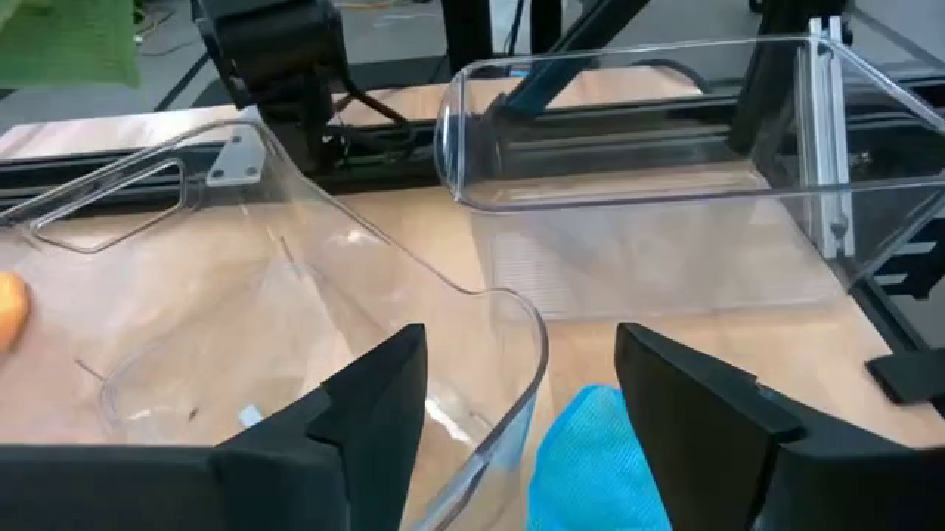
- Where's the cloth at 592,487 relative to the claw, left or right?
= right
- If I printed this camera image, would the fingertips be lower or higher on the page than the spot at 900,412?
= Higher
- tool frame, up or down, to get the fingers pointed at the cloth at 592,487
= Down
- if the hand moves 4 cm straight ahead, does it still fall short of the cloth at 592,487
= Yes
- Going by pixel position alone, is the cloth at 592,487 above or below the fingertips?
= Below
